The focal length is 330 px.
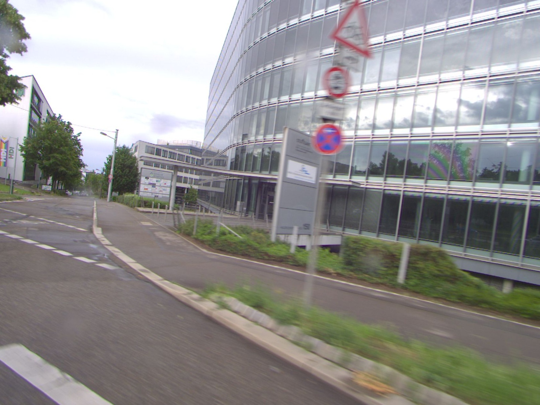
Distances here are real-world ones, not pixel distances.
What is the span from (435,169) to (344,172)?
6.74 m

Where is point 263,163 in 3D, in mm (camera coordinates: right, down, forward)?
(-651, -3768, 33492)

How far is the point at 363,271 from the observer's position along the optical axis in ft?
26.3

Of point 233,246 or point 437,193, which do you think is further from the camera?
point 437,193

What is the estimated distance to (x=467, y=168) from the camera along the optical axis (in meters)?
21.7

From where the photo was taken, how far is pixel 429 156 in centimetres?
2306

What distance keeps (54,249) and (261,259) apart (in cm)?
503

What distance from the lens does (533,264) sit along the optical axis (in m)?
19.2

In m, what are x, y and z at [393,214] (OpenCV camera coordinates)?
(8.95, 0.87, 24.42)

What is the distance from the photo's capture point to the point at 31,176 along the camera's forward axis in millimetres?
70780

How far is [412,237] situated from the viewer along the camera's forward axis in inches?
925

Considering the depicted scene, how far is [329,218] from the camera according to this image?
27.7 metres

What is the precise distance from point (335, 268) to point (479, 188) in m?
17.3

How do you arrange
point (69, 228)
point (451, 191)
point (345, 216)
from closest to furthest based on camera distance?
point (69, 228) → point (451, 191) → point (345, 216)

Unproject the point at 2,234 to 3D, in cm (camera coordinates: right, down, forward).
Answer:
(-693, 80, 845)

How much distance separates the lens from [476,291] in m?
6.86

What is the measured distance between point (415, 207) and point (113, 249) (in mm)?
26136

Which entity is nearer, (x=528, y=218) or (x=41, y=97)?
(x=528, y=218)

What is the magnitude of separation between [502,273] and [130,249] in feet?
68.7

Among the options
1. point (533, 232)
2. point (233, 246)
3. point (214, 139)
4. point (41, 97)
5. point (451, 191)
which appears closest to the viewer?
point (233, 246)

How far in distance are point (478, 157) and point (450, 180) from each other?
2033mm

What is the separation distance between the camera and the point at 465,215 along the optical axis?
26480mm

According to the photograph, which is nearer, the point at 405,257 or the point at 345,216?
the point at 405,257
